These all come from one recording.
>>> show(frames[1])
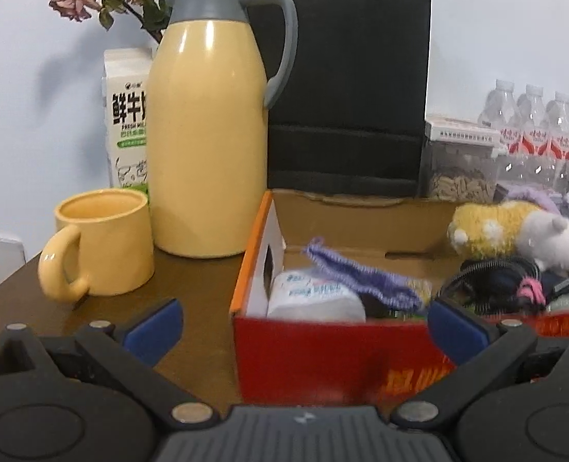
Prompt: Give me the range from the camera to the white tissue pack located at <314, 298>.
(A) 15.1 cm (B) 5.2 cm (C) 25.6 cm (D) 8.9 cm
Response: C

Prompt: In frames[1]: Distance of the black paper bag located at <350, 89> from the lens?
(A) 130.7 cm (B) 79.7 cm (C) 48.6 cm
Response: C

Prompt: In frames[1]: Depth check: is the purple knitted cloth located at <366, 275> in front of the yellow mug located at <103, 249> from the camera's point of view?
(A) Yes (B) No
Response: A

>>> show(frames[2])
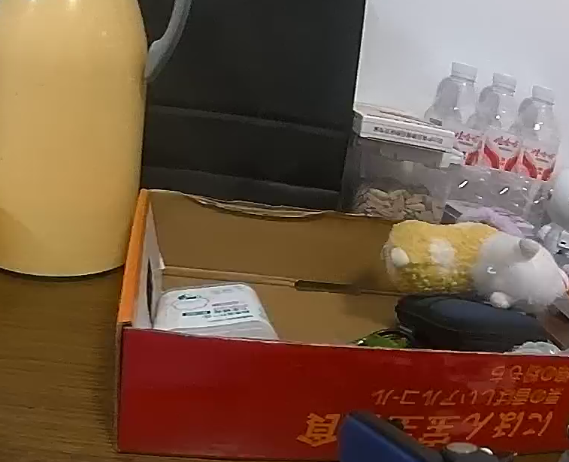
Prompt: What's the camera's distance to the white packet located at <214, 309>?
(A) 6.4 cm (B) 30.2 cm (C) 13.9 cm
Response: B

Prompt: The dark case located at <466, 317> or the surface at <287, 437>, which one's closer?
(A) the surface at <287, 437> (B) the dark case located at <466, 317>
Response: A

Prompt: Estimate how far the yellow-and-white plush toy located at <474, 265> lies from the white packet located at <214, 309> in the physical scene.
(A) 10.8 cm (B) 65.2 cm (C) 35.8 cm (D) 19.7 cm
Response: D

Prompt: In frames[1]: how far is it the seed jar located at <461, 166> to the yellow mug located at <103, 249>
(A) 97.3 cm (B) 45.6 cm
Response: B

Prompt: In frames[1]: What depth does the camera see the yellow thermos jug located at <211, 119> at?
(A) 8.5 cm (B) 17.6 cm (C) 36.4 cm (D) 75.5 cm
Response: C

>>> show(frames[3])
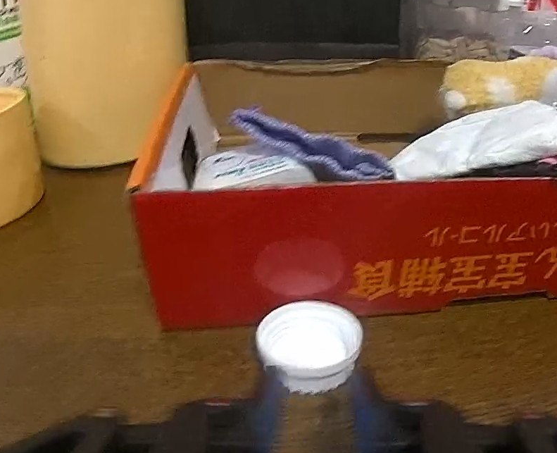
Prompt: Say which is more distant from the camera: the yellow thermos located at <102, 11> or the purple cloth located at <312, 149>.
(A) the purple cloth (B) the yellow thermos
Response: B

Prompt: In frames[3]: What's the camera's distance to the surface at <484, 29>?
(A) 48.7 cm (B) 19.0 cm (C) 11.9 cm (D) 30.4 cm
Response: A

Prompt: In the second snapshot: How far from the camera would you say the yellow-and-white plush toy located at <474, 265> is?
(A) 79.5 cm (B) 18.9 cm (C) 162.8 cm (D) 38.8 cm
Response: D

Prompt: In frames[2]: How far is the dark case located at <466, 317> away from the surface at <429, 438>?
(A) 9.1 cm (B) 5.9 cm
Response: A

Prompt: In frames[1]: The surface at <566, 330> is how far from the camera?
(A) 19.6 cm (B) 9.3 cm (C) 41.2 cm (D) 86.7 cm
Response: A

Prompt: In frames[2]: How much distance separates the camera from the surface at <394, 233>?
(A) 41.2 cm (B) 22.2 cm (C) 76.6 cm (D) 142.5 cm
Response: A

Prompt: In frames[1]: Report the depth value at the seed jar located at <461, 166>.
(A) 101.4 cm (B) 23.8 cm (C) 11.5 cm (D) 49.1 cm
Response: D

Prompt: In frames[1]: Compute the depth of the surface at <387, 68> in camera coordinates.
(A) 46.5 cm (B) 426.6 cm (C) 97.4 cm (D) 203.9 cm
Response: A

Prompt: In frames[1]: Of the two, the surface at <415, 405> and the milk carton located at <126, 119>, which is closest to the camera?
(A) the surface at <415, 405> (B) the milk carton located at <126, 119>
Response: A

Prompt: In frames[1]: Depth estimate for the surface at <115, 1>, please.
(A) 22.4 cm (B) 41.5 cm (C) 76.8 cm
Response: B

